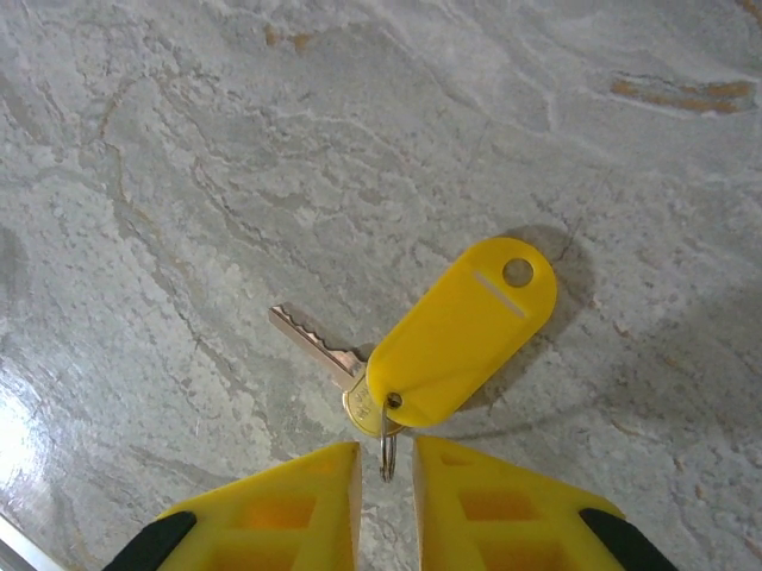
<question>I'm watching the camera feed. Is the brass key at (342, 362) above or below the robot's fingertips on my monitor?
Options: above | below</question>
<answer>above</answer>
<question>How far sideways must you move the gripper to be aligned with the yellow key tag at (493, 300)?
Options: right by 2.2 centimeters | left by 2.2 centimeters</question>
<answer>right by 2.2 centimeters</answer>
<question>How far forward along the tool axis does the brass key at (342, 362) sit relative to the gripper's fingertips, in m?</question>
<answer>0.023 meters</answer>
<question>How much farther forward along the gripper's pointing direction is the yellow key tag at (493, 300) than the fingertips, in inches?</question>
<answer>0.6 inches</answer>
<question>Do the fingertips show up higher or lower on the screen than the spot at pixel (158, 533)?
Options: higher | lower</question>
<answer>higher</answer>
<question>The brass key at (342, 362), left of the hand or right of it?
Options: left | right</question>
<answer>left</answer>
